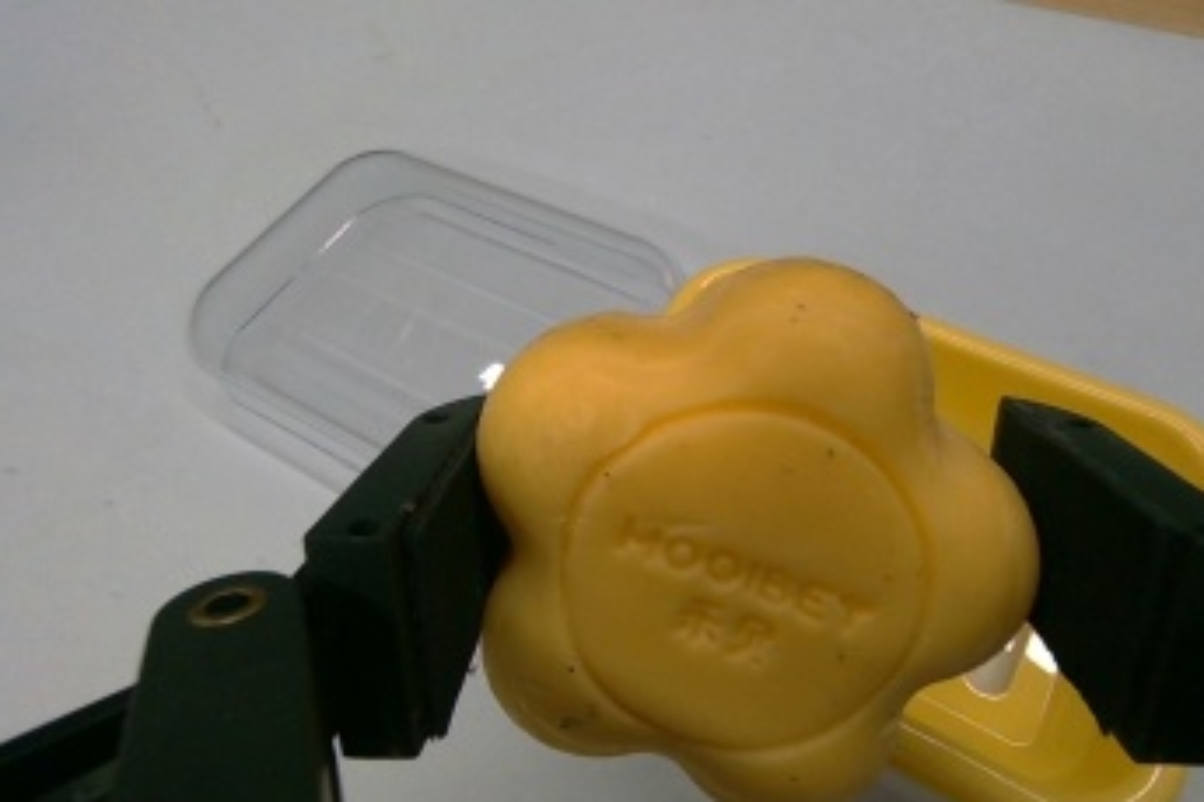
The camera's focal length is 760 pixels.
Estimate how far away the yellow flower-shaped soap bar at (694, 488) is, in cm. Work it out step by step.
Actual size ≈ 5.4 cm
Endpoints: (594, 318), (866, 780)
Size in the image = √((866 − 594)² + (780 − 318)²) = 536 px
Distance = focal length × actual size ÷ size in the image = 760 × 5.4 ÷ 536 = 7.7 cm
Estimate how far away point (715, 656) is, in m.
0.075
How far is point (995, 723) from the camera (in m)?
0.157
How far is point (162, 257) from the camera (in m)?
0.259
